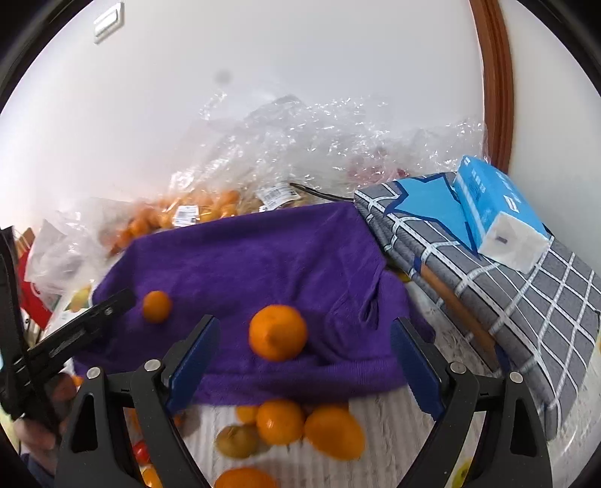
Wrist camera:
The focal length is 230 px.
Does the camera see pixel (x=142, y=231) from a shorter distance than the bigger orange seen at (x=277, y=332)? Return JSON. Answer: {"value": false}
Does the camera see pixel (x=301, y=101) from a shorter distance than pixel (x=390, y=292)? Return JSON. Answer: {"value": false}
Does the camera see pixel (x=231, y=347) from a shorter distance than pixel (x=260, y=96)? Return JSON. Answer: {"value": true}
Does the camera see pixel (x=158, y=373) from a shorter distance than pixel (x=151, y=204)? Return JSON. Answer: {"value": true}
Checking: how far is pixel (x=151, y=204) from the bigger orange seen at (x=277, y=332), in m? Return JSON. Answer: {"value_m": 0.42}
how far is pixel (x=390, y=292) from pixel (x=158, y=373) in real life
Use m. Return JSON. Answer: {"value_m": 0.16}
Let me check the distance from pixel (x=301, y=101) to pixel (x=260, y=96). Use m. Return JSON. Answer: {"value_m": 0.07}
